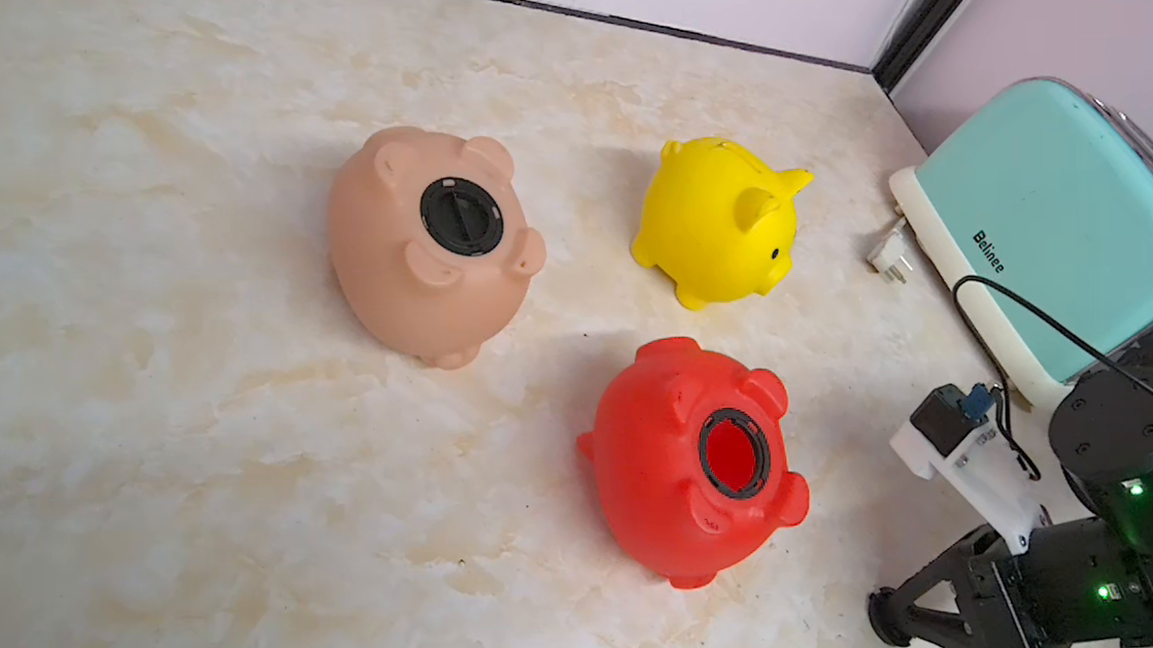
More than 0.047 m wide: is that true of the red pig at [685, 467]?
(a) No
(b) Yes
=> b
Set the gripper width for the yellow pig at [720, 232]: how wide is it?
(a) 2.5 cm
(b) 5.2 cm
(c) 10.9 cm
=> c
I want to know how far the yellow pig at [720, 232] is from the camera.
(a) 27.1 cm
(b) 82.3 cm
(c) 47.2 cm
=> c
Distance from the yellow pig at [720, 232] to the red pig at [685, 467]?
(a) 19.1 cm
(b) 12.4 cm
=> a
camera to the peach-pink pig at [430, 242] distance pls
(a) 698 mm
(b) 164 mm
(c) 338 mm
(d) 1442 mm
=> c
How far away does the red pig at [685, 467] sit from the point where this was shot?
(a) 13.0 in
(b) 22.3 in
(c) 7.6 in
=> a
